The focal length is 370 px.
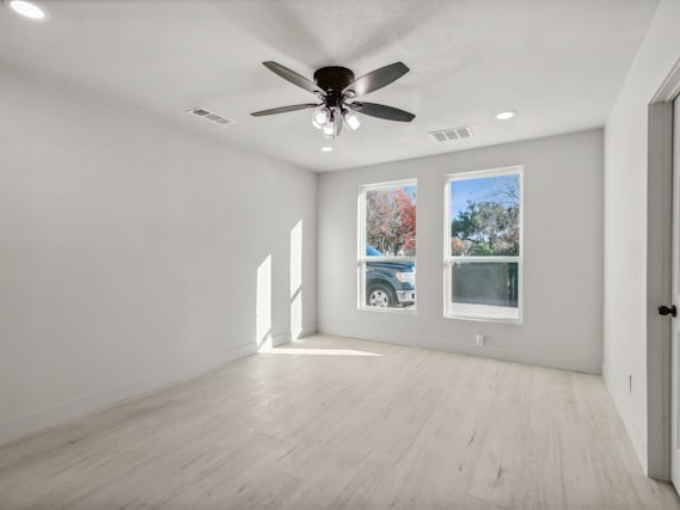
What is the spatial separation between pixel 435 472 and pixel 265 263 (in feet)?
10.7

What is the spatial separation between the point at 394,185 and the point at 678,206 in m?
3.53

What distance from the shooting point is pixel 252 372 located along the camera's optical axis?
3.93m

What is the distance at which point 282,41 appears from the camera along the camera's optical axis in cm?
225

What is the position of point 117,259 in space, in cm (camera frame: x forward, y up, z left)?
(315, -4, 193)

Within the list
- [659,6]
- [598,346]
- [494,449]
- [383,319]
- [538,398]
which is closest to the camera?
[659,6]

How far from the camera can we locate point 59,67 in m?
2.53

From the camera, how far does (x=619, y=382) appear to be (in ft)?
9.76

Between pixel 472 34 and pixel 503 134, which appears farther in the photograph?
pixel 503 134

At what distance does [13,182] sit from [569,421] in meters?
4.42

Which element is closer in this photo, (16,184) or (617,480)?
(617,480)

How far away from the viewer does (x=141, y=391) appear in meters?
3.31

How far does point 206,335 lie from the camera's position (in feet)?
13.0

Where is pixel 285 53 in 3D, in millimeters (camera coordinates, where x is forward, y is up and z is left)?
(2370, 1307, 357)

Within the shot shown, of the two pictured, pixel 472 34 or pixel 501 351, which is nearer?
pixel 472 34

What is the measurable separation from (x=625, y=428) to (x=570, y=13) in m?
2.78

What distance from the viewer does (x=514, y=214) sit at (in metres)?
4.45

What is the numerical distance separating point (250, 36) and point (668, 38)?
2205 millimetres

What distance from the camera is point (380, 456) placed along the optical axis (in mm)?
2325

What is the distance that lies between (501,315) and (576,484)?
8.44ft

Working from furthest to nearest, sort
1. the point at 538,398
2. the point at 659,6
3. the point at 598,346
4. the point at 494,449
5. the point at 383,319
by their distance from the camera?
the point at 383,319
the point at 598,346
the point at 538,398
the point at 494,449
the point at 659,6

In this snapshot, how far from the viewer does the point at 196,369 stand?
3.83 meters

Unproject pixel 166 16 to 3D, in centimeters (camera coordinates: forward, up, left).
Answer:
(201, 132, 96)
